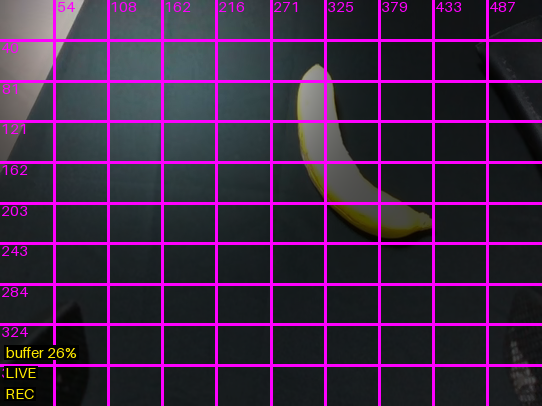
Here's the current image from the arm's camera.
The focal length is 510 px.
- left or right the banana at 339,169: right
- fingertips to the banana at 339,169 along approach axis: 26.5 cm
